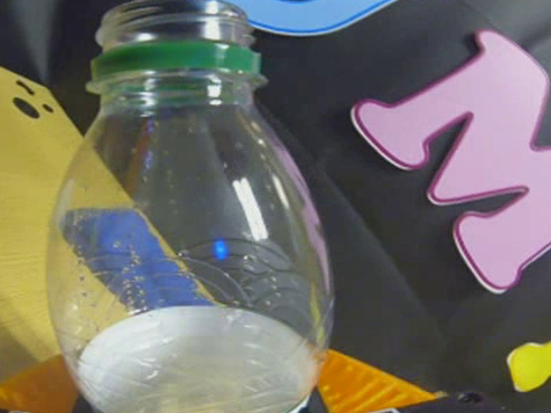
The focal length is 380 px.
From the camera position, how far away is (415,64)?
44.0cm

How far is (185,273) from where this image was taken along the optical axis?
0.07 m

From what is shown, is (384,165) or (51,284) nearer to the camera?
(51,284)

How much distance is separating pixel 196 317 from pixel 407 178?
44.6cm

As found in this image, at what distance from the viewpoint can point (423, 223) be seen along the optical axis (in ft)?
1.54

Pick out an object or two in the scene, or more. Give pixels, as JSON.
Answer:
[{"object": "clear water bottle", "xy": [190, 267]}]

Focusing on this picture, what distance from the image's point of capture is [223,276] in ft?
0.23

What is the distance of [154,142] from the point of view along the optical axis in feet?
0.22

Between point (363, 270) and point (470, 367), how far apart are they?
0.28 metres

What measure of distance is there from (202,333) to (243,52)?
0.07 m

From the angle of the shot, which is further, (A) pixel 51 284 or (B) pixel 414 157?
(B) pixel 414 157

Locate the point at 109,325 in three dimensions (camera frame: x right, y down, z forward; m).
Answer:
(-0.033, 0.028, 0.066)

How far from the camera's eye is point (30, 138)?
1.117 feet

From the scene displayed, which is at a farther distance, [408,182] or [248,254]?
[408,182]

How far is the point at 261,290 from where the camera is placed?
72 millimetres

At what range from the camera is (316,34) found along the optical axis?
0.45 m

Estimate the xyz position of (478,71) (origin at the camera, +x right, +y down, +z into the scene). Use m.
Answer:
(0.297, -0.208, 0.431)

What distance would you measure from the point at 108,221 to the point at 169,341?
0.099 feet
